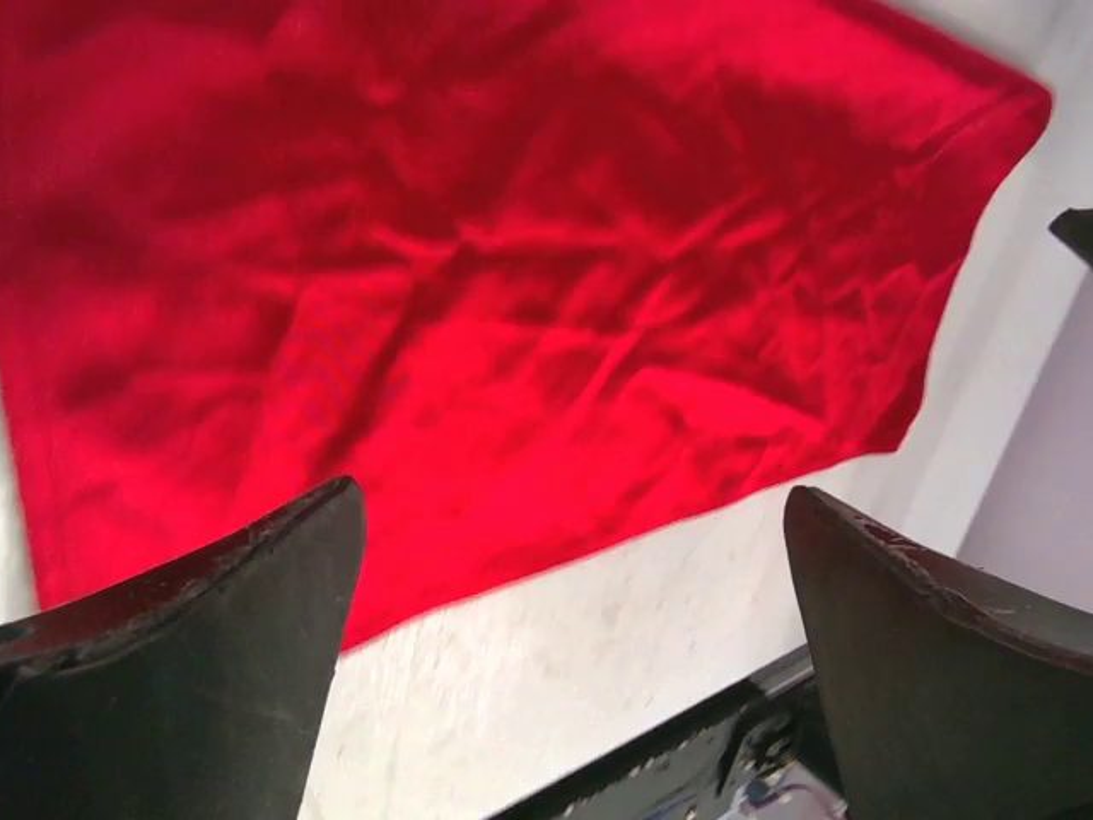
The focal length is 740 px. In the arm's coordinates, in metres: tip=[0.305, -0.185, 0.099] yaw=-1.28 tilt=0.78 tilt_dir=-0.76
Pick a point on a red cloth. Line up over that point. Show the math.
Red cloth: at (501, 255)
Spot straight below the gripper: (369, 359)
Gap right in the picture ~ 0.046 m
Gap up in the picture ~ 0.021 m
Picture right, in the arm's axes = (cos(yaw), sin(yaw)) = (cos(-1.28), sin(-1.28)) = (0.287, -0.958)
Picture up, in the arm's axes = (-sin(yaw), cos(yaw)) = (0.958, 0.287)
Move = gap right * picture right + gap up * picture up = 0.046 * (0.287, -0.958) + 0.021 * (0.958, 0.287) = (0.033, -0.038) m
New position = tip + move = (0.305, -0.185) + (0.033, -0.038) = (0.338, -0.223) m
Distance to move = sqrt(0.033**2 + (-0.038)**2) = 0.050 m
Lined up before moving (within 0.02 m)? 0.050 >= 0.02, so no
